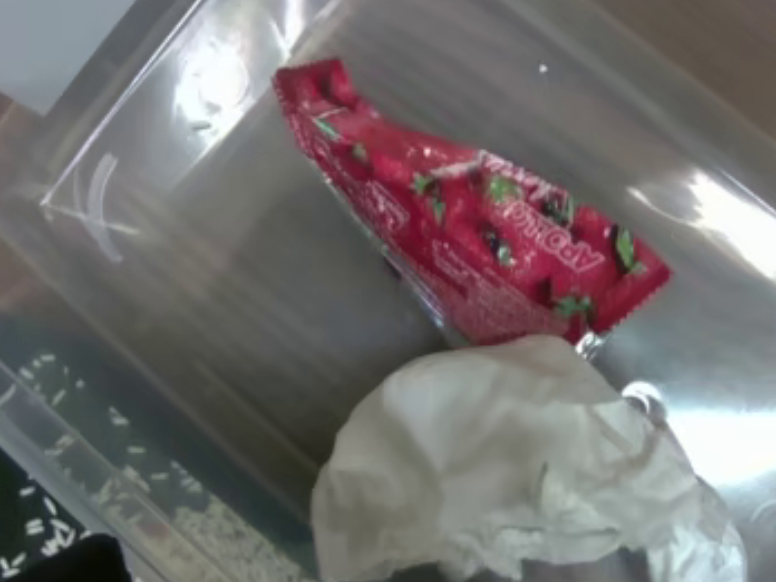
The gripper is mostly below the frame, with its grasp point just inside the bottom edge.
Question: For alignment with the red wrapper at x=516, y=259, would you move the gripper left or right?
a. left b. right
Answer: b

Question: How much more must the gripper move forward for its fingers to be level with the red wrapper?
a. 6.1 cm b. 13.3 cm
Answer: b

